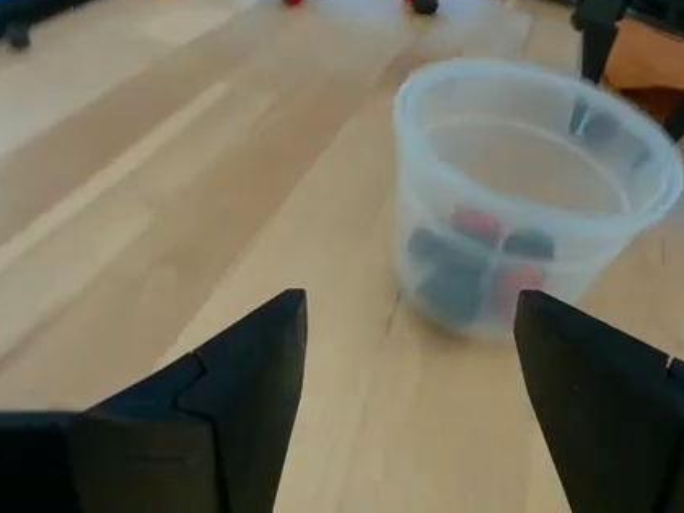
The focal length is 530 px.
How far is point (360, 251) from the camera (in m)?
0.269
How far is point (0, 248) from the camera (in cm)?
23.6
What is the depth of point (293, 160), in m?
0.317
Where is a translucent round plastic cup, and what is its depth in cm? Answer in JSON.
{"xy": [543, 168], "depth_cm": 25.6}
